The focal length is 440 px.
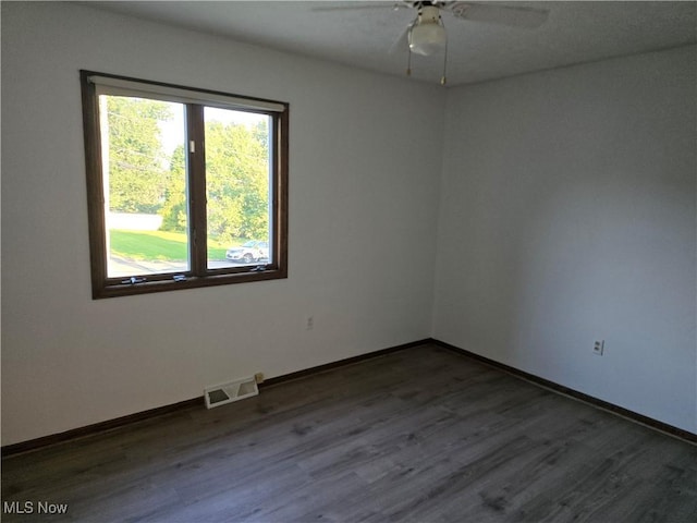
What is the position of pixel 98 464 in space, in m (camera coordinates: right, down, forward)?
(-1.37, 1.12, 2.39)

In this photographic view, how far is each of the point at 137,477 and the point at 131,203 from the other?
157 cm

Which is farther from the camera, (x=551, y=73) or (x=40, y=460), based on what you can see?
(x=551, y=73)

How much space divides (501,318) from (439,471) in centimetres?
181

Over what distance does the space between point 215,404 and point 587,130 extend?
3.34m

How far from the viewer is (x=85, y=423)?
2.65 meters

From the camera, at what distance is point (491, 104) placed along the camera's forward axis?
380cm

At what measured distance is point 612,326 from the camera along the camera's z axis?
3.14 meters

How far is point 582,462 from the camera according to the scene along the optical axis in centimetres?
256

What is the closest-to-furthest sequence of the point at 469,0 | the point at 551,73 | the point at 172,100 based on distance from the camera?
the point at 469,0, the point at 172,100, the point at 551,73

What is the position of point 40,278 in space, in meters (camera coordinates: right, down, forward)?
(-1.70, 0.09, 2.41)

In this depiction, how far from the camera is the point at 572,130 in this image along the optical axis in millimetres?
3281

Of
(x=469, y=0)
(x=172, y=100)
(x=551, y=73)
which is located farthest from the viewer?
(x=551, y=73)

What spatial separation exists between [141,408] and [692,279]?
3633 millimetres

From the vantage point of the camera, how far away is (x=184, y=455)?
2502 millimetres

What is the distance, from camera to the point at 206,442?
2.64m

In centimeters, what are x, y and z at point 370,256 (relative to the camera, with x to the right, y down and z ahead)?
(20, -4, 390)

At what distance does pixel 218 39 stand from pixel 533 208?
2.68 meters

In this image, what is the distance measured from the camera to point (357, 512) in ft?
6.89

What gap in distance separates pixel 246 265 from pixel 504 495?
2.21 m

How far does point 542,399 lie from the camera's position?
11.0ft

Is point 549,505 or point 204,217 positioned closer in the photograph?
point 549,505

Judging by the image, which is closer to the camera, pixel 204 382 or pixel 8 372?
pixel 8 372
